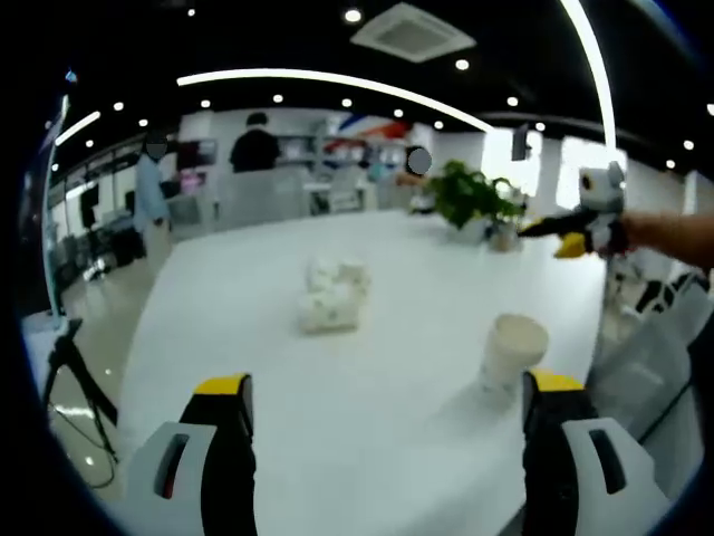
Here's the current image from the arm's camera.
> How far is the spot at x=513, y=159 from me, looking through this camera? A rough figure will do. Spell it out.
one hundred ninety centimetres
> The spot at x=513, y=159 from the spot at x=203, y=334, distance? A rough figure will do. Spell it out.
two hundred fifty-nine centimetres
> From the camera's point of view, is the spot at x=203, y=334 or the spot at x=552, y=151 farther away?
the spot at x=552, y=151
> Determine whether the spot at x=300, y=315 is located at a distance greater than 54 centimetres from the camera. Return a boolean.
false
> What's the range from the camera to the spot at x=464, y=434? A rough figure will do. Spell it out.
twenty-one centimetres
